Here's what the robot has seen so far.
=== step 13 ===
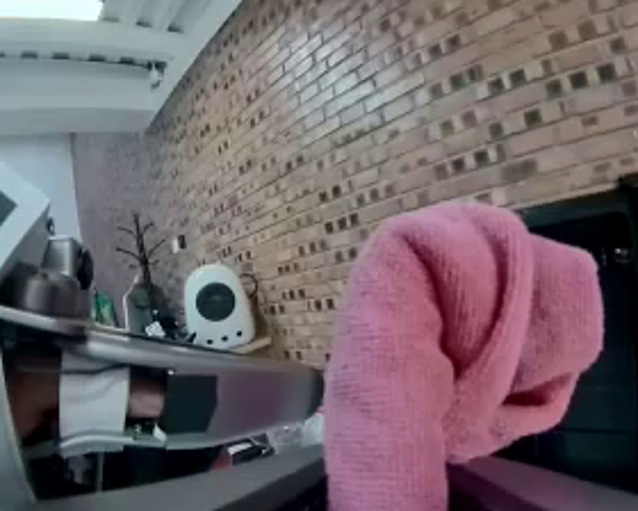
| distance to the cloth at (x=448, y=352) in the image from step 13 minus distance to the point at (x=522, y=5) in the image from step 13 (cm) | -62.4 |
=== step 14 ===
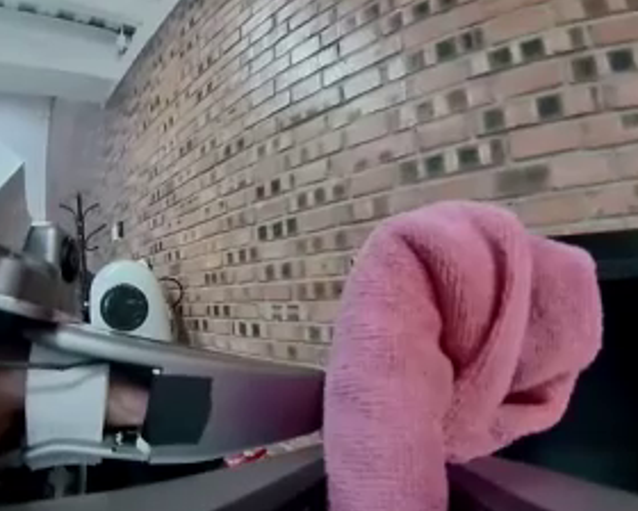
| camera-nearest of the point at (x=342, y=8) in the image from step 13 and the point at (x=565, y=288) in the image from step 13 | point at (x=565, y=288) in the image from step 13 |
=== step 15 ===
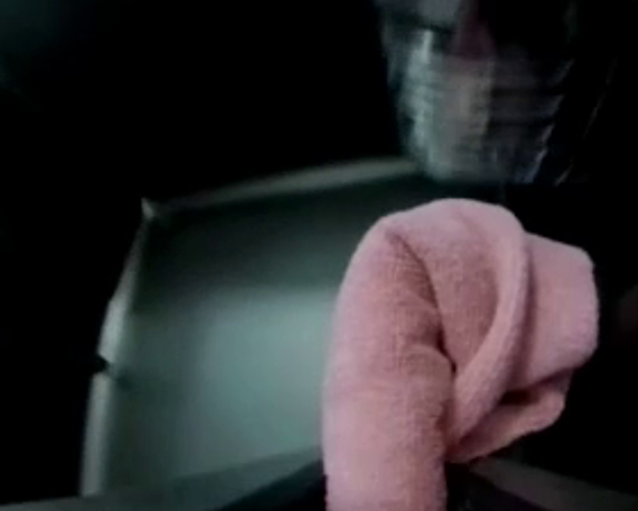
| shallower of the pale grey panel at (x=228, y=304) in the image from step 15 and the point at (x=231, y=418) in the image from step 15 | point at (x=231, y=418) in the image from step 15 |
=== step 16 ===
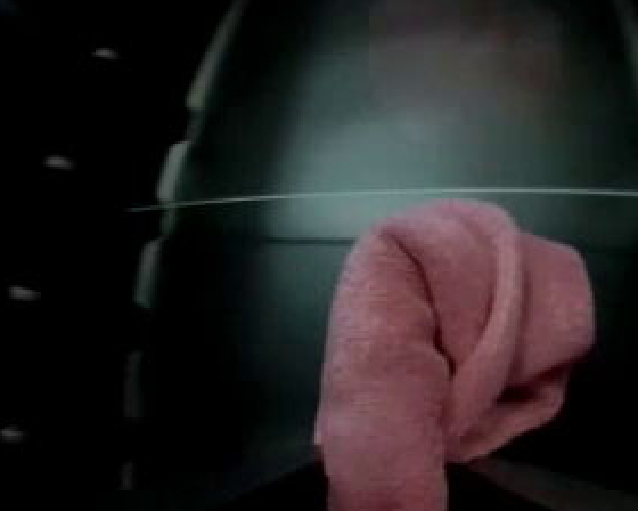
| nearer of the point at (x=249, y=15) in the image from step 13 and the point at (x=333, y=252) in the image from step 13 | point at (x=333, y=252) in the image from step 13 |
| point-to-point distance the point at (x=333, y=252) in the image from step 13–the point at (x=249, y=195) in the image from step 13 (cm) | 62.2 |
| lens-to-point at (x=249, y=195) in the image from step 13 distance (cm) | 172.4 |
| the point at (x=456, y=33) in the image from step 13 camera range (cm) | 85.4 |
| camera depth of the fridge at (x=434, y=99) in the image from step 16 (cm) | 15.3 |
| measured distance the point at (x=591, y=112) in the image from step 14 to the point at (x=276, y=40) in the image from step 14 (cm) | 90.1 |
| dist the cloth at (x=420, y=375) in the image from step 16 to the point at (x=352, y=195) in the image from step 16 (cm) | 10.2 |
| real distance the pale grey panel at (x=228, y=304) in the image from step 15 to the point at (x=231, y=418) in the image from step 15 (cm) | 6.9 |
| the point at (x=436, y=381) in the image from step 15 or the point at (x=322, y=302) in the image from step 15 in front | point at (x=436, y=381) in the image from step 15 |
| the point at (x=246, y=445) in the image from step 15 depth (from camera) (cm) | 17.7 |
